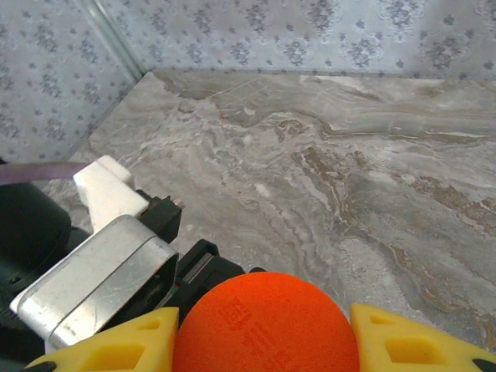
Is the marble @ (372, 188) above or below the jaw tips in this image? Above.
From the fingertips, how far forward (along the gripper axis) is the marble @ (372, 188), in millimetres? 304 millimetres.
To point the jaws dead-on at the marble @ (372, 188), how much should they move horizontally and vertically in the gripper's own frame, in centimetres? Right: 14.3 centimetres, then down: 8.7 centimetres.
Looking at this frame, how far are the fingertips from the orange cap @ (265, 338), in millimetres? 16 millimetres.
